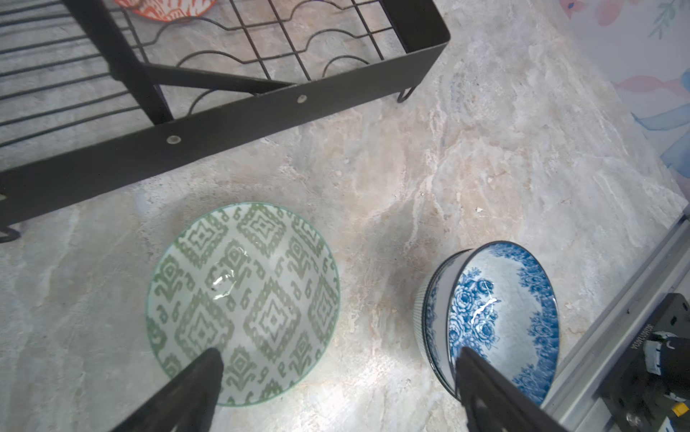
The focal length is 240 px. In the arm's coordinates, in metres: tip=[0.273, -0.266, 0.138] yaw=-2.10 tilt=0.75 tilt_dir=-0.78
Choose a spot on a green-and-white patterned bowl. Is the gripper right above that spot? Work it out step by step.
Green-and-white patterned bowl: pixel (245, 288)
Where the gripper would land: (313, 325)
Gap right in the picture ≈ -0.053 m
Gap up in the picture ≈ 0.023 m
Picture right, in the arm's axes = (cos(yaw), sin(yaw)) = (cos(-2.10), sin(-2.10)) = (-0.505, -0.863)
Picture up, in the arm's axes = (-sin(yaw), cos(yaw)) = (0.863, -0.505)
Move = gap right · picture right + gap up · picture up = -0.053 · (-0.505, -0.863) + 0.023 · (0.863, -0.505) = (0.047, 0.034) m
Target = tip + move = (0.273, -0.266) + (0.047, 0.034) = (0.320, -0.232) m
Distance to move = √(0.047² + 0.034²) = 0.058 m
Lined up (within 0.02 m)? 0.058 ≥ 0.02, so no
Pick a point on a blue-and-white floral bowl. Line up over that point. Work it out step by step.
Blue-and-white floral bowl: pixel (485, 303)
Where the gripper would land: (313, 325)
Gap right in the picture ≈ 0.156 m
Gap up in the picture ≈ 0.011 m
Picture right, in the arm's axes = (cos(yaw), sin(yaw)) = (cos(-2.10), sin(-2.10)) = (-0.505, -0.863)
Picture up, in the arm's axes = (-sin(yaw), cos(yaw)) = (0.863, -0.505)
Move = gap right · picture right + gap up · picture up = 0.156 · (-0.505, -0.863) + 0.011 · (0.863, -0.505) = (-0.069, -0.140) m
Target = tip + move = (0.273, -0.266) + (-0.069, -0.140) = (0.204, -0.406) m
Distance to move = √((-0.069)² + (-0.140)²) = 0.156 m
Lined up to begin with (within 0.02 m)? 0.156 ≥ 0.02, so no
